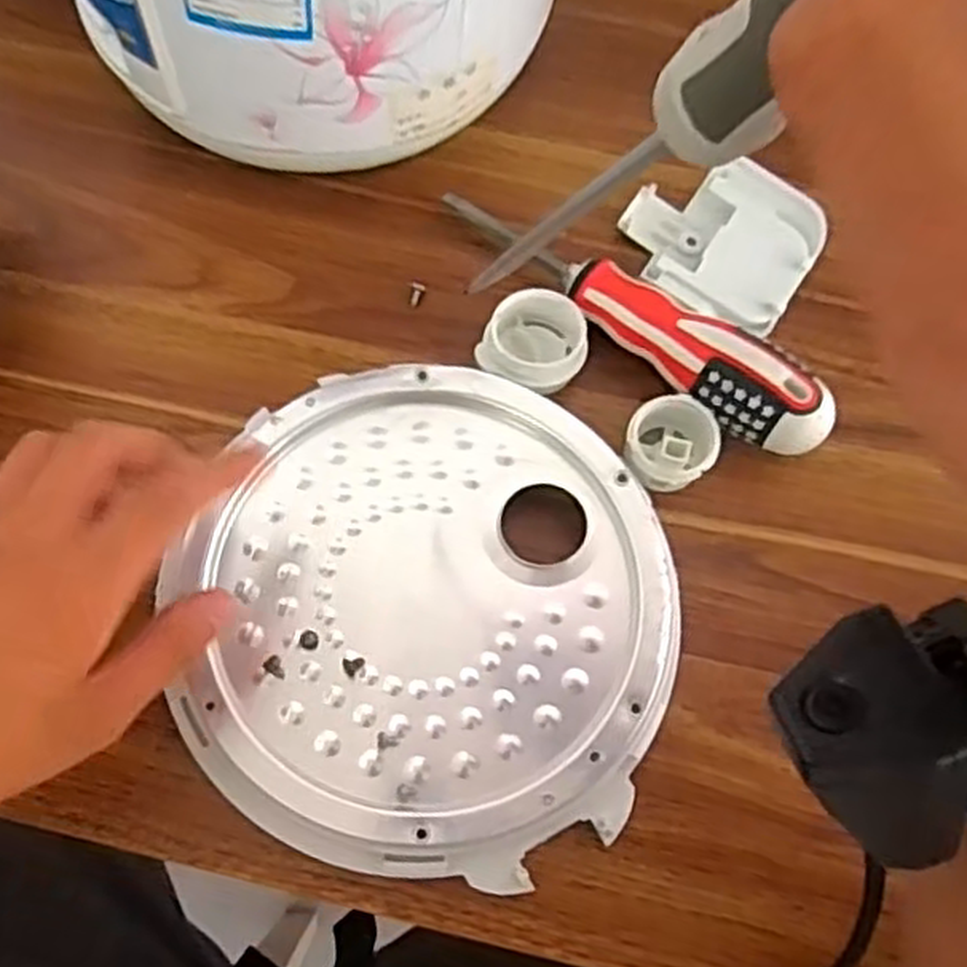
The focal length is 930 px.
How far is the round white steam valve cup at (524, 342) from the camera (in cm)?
38.5
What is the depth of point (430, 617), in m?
0.34
